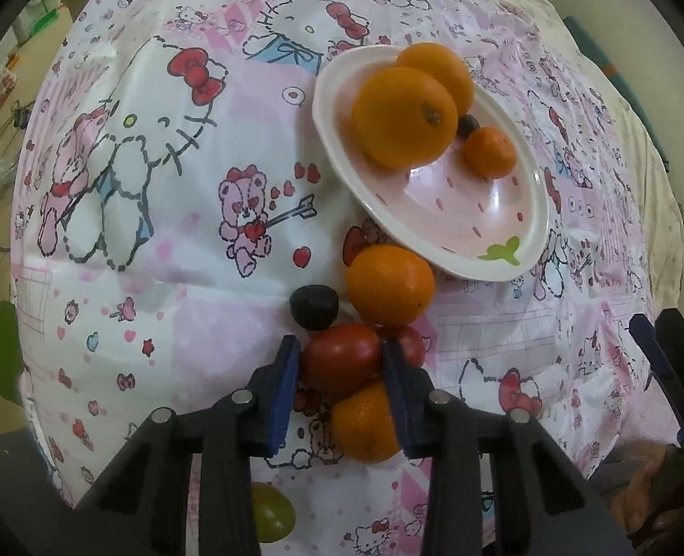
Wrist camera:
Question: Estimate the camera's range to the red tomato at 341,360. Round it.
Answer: ~11 cm

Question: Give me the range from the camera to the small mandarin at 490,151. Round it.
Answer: ~17 cm

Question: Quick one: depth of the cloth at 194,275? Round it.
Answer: ~11 cm

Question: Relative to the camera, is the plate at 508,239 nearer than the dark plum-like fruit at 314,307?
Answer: no

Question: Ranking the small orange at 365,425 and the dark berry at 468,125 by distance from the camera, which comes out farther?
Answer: the dark berry

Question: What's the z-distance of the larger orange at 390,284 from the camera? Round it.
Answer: ~12 cm

